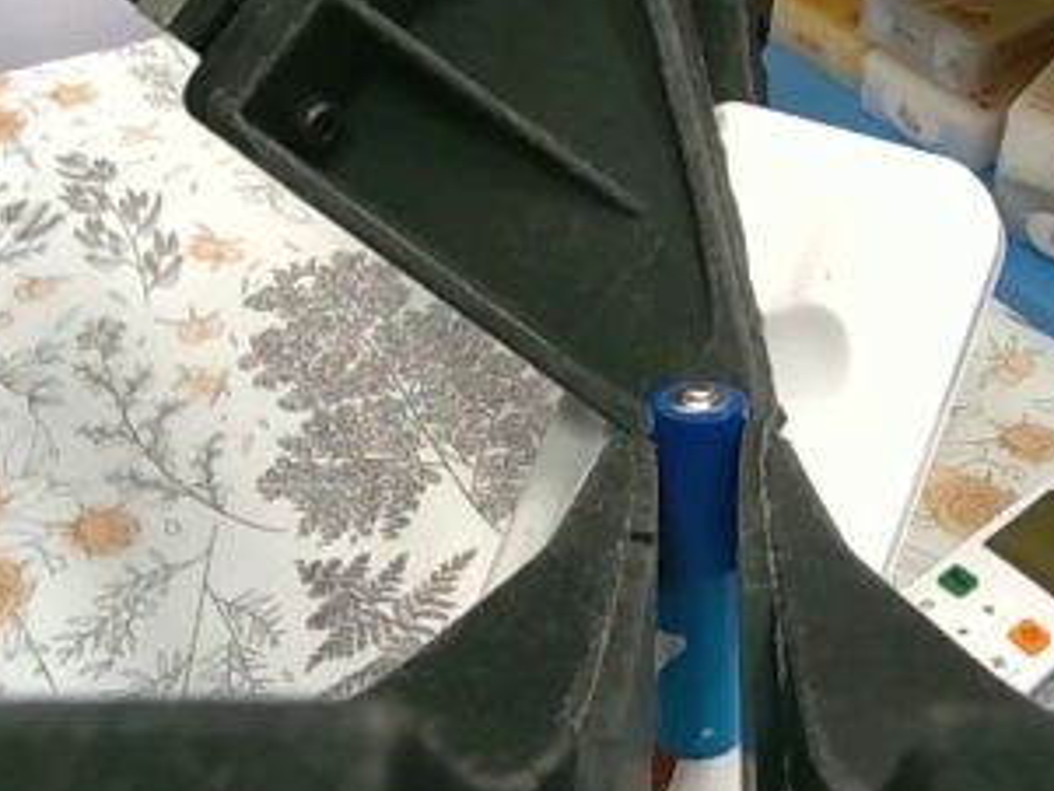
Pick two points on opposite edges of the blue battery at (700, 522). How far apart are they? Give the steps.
True size ≈ 3.9 cm
Opposite edges: (700, 383), (700, 757)
Size in the image = 757 - 383 = 374 px
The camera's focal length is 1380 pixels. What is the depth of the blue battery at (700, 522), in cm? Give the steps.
Depth = focal length * true size / size in the image = 1380 * 3.9 / 374 = 14.4 cm
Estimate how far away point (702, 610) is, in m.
0.14
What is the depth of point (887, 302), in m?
0.17
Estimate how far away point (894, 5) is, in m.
0.57
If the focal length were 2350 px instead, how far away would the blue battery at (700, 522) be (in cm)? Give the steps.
Depth = focal length * true size / size in the image = 2350 * 3.9 / 374 = 24.5 cm
